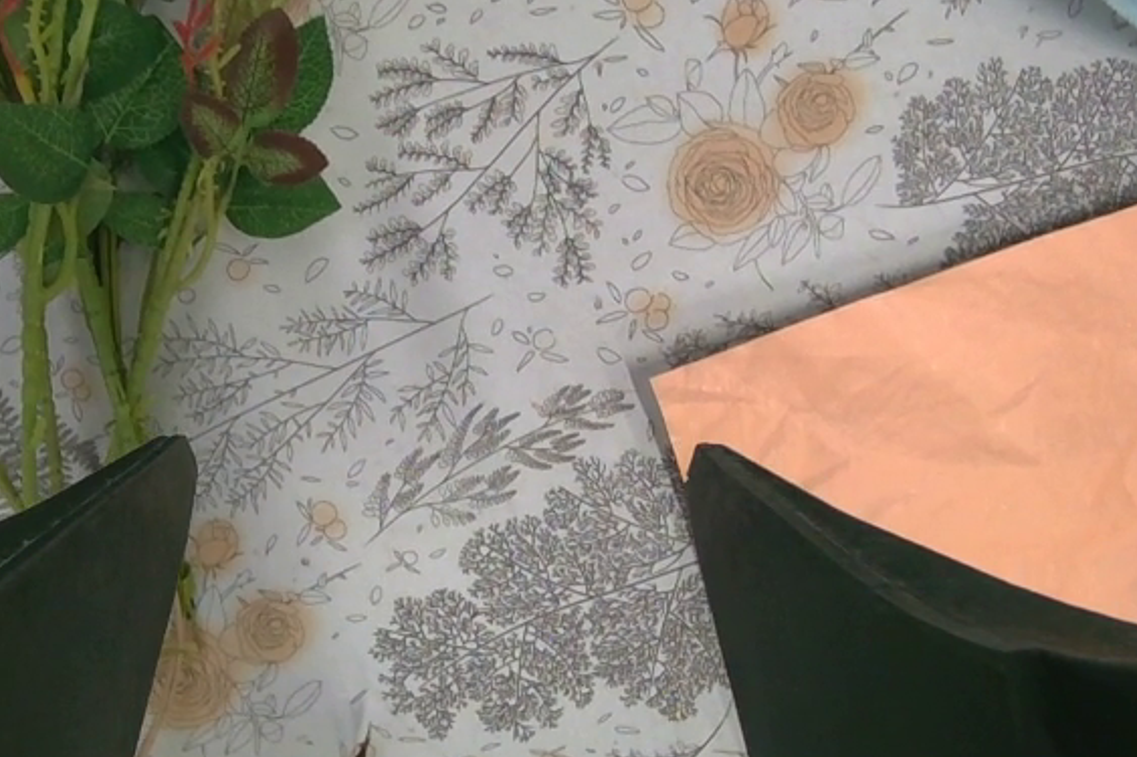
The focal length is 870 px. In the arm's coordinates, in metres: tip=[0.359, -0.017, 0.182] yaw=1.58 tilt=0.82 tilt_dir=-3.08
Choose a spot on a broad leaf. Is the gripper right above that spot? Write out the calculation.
Broad leaf: at (39, 138)
Where the gripper would land: (476, 370)
Error right in the picture ~ -0.129 m
Error up in the picture ~ 0.073 m
Picture right, in the arm's axes = (cos(yaw), sin(yaw)) = (cos(1.58), sin(1.58)) = (-0.009, 1.000)
Picture up, in the arm's axes = (-sin(yaw), cos(yaw)) = (-1.000, -0.009)
Move = error right * picture right + error up * picture up = -0.129 * (-0.009, 1.000) + 0.073 * (-1.000, -0.009) = (-0.072, -0.130) m
New position = tip + move = (0.359, -0.017) + (-0.072, -0.130) = (0.287, -0.147) m
Distance to move = sqrt((-0.072)**2 + (-0.130)**2) = 0.149 m
Lined up (within 0.02 m)? 0.149 >= 0.02, so no
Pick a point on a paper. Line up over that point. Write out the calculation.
Paper: at (1043, 406)
Where the gripper would land: (476, 370)
Error right in the picture ~ 0.201 m
Error up in the picture ~ -0.010 m
Picture right, in the arm's axes = (cos(yaw), sin(yaw)) = (cos(1.58), sin(1.58)) = (-0.009, 1.000)
Picture up, in the arm's axes = (-sin(yaw), cos(yaw)) = (-1.000, -0.009)
Move = error right * picture right + error up * picture up = 0.201 * (-0.009, 1.000) + (-0.010) * (-1.000, -0.009) = (0.008, 0.201) m
New position = tip + move = (0.359, -0.017) + (0.008, 0.201) = (0.367, 0.184) m
Distance to move = sqrt(0.008**2 + 0.201**2) = 0.201 m
Lined up before the move (within 0.02 m)? 0.201 >= 0.02, so no
